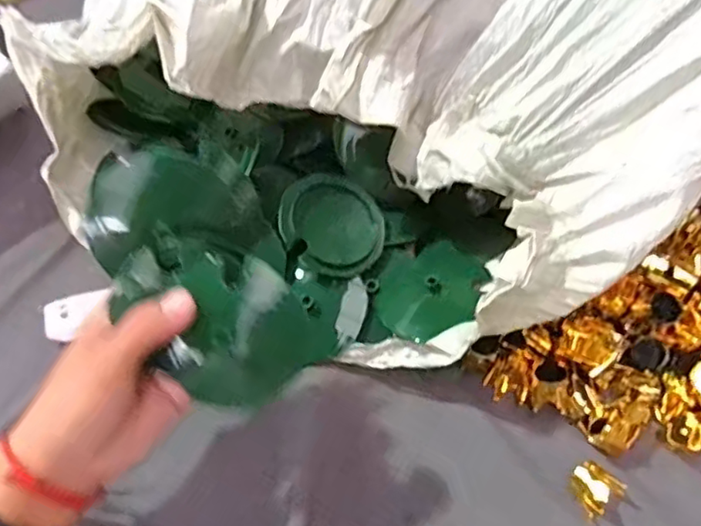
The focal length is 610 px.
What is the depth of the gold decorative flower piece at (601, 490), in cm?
37.2
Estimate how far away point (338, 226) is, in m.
0.426
